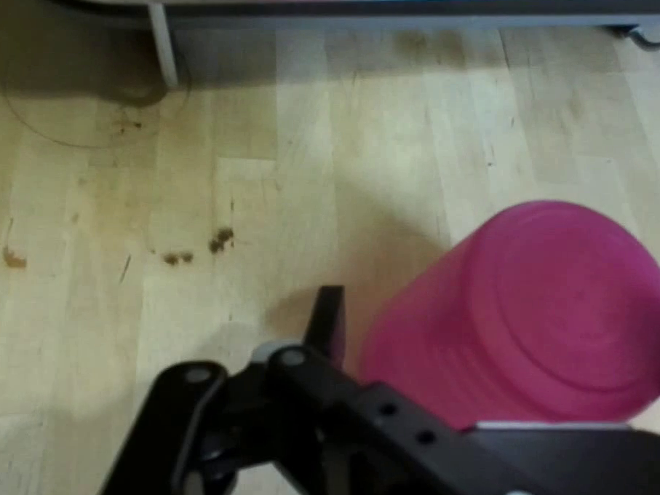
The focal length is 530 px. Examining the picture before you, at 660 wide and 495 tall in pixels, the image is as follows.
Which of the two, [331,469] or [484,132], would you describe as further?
[484,132]

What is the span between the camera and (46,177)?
0.21 meters

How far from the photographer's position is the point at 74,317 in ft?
0.62

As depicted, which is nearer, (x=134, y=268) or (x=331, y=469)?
(x=331, y=469)

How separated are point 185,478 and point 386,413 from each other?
0.03 metres

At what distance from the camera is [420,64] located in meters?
0.26

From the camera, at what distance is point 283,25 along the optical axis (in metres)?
0.21

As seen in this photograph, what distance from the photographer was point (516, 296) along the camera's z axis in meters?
0.13

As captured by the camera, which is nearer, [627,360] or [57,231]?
[627,360]

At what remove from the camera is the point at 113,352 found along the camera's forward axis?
0.19m

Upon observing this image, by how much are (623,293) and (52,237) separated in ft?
0.61

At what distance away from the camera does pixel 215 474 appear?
110 millimetres

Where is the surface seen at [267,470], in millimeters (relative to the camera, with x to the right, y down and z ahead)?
(-20, 72, 176)

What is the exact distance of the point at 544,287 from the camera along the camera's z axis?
0.13 metres

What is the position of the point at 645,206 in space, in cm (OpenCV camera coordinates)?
(15.2, -2.0, 24.3)

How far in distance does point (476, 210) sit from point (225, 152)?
10.9 centimetres

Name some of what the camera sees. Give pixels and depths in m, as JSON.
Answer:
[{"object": "pale wooden countertop", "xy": [242, 202], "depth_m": 0.216}, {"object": "pink cup", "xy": [549, 311], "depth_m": 0.126}]

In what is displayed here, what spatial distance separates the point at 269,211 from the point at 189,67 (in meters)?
0.08
